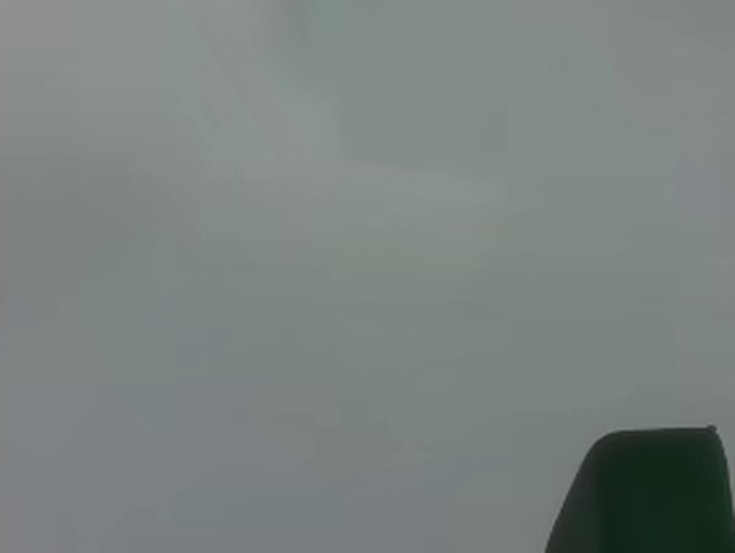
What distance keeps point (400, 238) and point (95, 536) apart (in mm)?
85

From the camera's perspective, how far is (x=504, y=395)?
12.12 inches

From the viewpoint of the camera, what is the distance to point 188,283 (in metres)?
0.327

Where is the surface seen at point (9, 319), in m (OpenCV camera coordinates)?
(-0.075, 0.009, 0.330)

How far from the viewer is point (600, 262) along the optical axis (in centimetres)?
31.6

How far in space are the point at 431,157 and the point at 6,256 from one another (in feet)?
0.303

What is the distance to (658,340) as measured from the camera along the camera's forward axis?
308 mm

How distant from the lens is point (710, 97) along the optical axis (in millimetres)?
326

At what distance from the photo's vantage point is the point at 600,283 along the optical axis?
1.030 ft

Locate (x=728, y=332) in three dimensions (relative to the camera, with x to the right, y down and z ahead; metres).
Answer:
(0.069, 0.011, 0.307)

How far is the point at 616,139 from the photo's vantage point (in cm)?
32.6

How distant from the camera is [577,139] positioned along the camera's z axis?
327 millimetres

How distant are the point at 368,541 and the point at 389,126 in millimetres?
89

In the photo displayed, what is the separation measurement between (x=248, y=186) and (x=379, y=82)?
0.118 ft

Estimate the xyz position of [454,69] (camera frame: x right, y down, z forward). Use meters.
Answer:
(0.018, -0.044, 0.338)

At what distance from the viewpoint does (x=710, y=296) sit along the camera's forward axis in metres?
0.310

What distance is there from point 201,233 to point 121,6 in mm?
61

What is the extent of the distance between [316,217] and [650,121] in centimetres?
7.1
